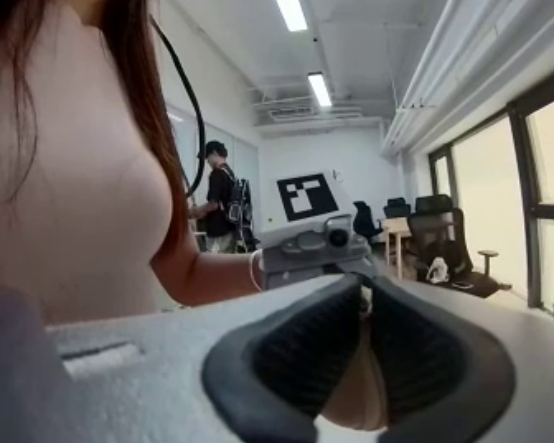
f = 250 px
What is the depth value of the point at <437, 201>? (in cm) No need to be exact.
200 cm
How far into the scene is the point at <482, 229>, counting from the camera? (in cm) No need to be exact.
220 cm
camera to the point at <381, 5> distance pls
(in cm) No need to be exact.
195 cm
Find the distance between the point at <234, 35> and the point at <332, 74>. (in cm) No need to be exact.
181 cm
